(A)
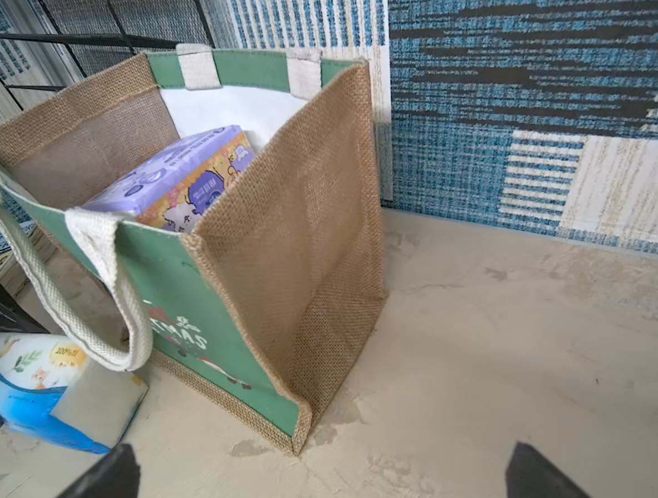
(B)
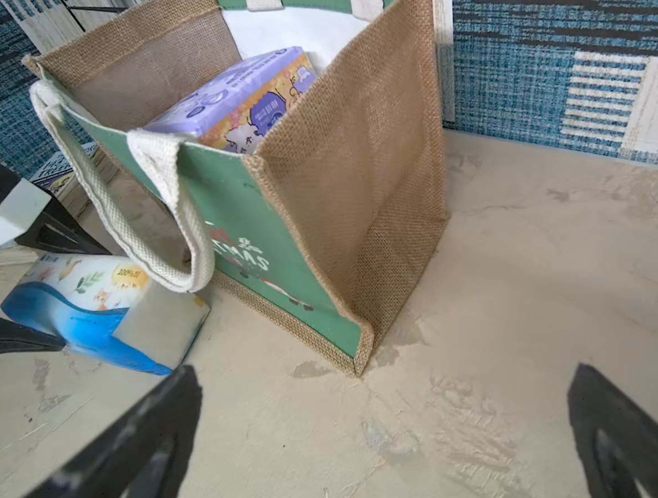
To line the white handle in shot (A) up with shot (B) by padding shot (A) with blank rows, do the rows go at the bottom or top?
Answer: bottom
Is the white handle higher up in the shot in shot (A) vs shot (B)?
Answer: no
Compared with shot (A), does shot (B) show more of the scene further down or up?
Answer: down
